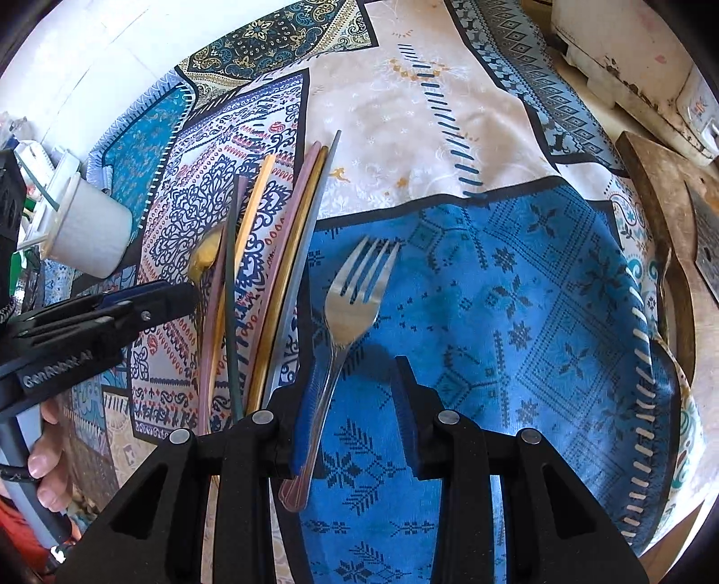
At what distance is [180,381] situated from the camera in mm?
157

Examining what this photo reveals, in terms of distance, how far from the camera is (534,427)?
0.333 ft

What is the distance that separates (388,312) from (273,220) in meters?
0.09

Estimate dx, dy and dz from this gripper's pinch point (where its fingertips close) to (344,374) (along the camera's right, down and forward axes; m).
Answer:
(-0.004, 0.001, 0.003)

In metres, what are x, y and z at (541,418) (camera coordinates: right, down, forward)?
(0.092, 0.059, 0.101)

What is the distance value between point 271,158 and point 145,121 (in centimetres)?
34.0

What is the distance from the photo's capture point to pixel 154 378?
16.4cm

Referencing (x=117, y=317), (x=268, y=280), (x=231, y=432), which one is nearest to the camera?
(x=231, y=432)

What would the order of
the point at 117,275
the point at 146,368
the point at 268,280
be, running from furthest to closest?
1. the point at 117,275
2. the point at 146,368
3. the point at 268,280

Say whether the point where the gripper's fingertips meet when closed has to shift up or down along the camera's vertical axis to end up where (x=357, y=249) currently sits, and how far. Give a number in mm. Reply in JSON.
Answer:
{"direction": "up", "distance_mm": 61}

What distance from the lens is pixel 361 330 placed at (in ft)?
0.40

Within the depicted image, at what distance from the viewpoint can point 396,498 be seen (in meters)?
0.11

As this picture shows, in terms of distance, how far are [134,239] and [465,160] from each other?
29.6cm

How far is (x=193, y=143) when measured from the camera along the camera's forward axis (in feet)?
0.72

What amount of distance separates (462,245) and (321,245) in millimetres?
75

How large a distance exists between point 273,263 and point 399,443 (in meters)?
0.11

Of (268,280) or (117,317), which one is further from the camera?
(268,280)

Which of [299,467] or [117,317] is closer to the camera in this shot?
[299,467]

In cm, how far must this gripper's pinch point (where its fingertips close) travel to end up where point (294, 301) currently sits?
4.8

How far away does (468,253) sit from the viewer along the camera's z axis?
127 mm

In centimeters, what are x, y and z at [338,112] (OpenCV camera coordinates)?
(-1.0, -14.0, 17.7)

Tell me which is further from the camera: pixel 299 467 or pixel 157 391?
pixel 157 391

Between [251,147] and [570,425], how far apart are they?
28.5 centimetres

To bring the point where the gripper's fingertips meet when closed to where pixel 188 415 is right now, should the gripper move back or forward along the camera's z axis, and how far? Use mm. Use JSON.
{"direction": "forward", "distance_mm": 20}

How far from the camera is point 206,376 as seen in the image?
14.7 centimetres

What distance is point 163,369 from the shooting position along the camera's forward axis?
16.3 centimetres

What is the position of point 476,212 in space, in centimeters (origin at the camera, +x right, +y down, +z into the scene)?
(6.6, -4.5, 13.2)
